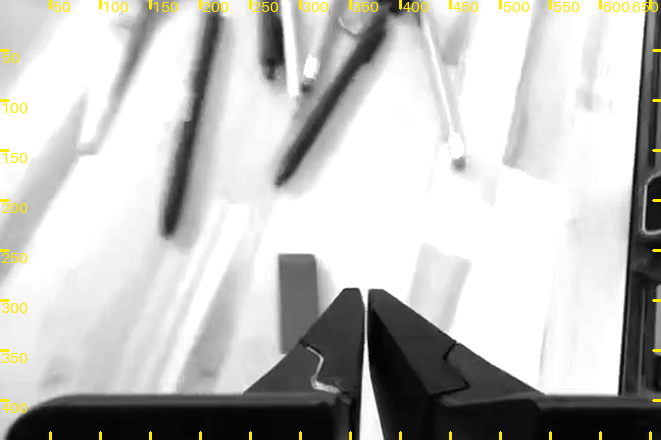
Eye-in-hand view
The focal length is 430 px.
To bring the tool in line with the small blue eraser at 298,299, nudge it left.
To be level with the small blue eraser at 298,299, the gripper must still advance 0.10 meters.
